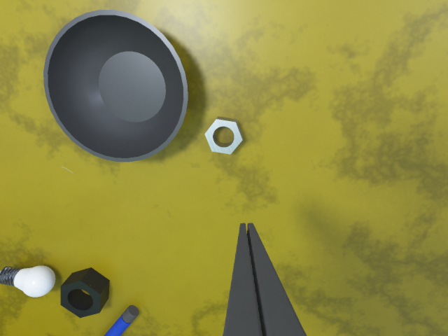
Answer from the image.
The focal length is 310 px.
(1) Give me the range from the camera to the bulb at (29, 279). In cm, please. Round it.
Solution: about 29 centimetres
(2) What depth would a depth sensor at the camera report for the spot at (202, 122) in cm? Round it.
Solution: about 25 centimetres
(3) Estimate the true distance between the bowl at (115, 86) and the nut at (222, 145). In cm, please. Round it.
Solution: about 10 centimetres
(4) Tell me the distance between the camera and the nut at (222, 145). In cm, please. Round it.
Solution: about 25 centimetres
(5) When you look at this photo, can you tell me which of the two, the spot at (71, 25) or the bowl at (115, 86), is positioned farther away from the camera that took it?
Solution: the bowl at (115, 86)
(6) How far is the spot at (284, 52) from where the picture was taken in cm? Round it.
Solution: about 23 centimetres
(7) If I'm looking through this camera, how far away is the spot at (300, 188) in cm? Round it.
Solution: about 26 centimetres
